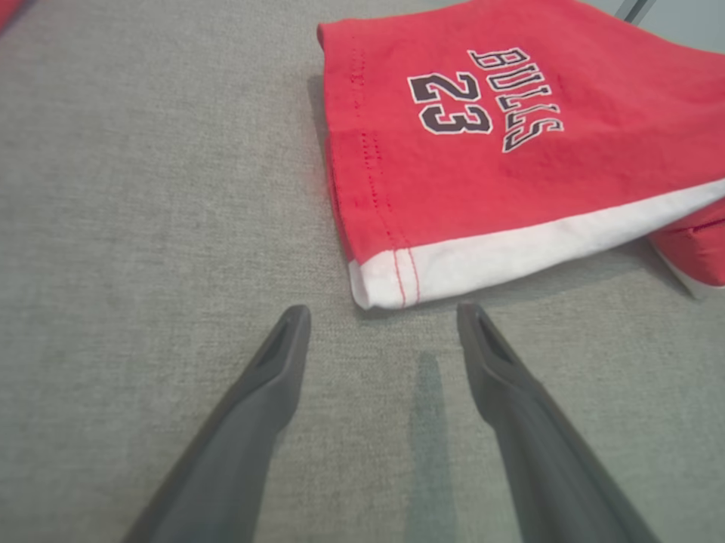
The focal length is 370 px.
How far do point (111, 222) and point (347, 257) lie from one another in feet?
0.237

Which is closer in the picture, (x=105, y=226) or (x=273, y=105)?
(x=105, y=226)

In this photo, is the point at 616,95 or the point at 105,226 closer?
the point at 105,226

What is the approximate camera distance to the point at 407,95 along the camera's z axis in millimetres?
156

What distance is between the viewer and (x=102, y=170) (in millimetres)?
123

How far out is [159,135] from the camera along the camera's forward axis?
0.137 m

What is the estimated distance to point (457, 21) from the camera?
0.568 ft

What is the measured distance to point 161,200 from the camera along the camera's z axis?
12.4 cm

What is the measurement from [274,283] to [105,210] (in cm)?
5.6

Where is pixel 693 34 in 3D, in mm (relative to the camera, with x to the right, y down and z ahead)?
(652, -470, 654)

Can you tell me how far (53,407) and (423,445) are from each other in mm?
94

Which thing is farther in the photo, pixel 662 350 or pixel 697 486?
pixel 662 350

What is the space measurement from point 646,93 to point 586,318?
109mm

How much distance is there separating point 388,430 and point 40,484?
8.2 centimetres

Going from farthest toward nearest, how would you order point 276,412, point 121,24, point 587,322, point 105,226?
point 121,24, point 587,322, point 105,226, point 276,412

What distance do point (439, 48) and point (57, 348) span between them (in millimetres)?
180

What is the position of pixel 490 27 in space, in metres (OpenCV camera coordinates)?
(0.062, -0.118, 0.172)

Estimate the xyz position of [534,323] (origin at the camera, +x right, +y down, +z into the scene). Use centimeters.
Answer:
(6.5, 2.0, 13.8)

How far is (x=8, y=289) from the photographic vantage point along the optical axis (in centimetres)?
10.0

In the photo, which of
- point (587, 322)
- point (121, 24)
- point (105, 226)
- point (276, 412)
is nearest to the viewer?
point (276, 412)

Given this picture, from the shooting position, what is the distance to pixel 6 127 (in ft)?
0.403

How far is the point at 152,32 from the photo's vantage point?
0.555 ft

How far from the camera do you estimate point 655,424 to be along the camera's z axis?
0.134m
